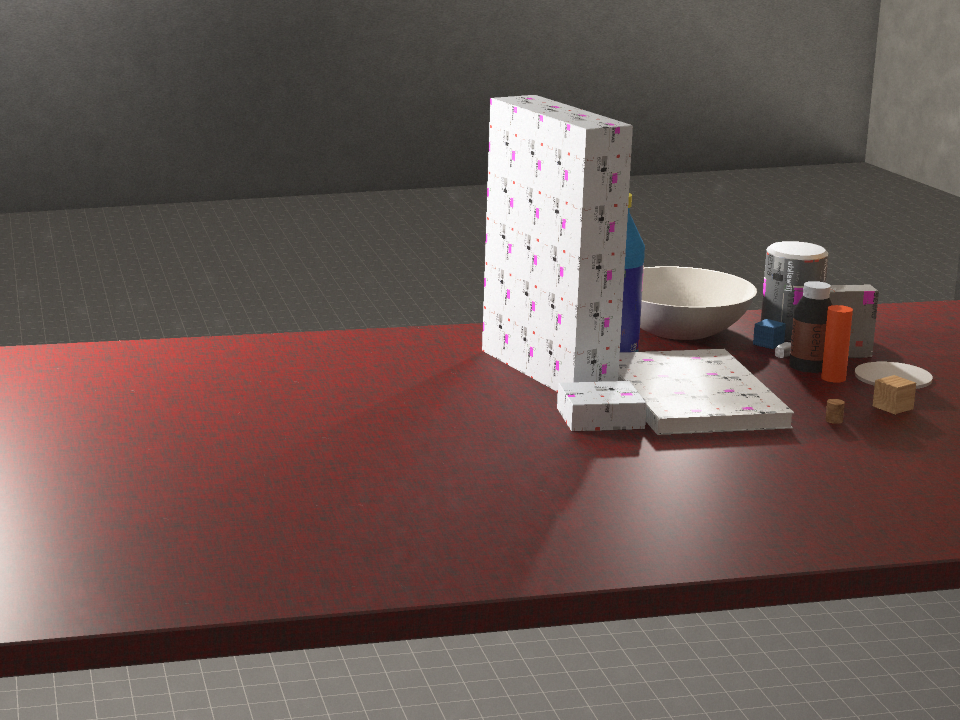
Along the camera's viewing axis, the coaster at <891, 369> is 2.12m out.
By my estimate, point <36, 293> is 4.55m from the camera.
In camera coordinates, the cube at <769, 333> has a depth of 2.19m.
The z-distance from the camera to point <808, 319> is 2.09m.
Along the camera's viewing axis, the can at <790, 278> is 2.19m out.
By my estimate, point <569, 424> is 1.91m from the camera.
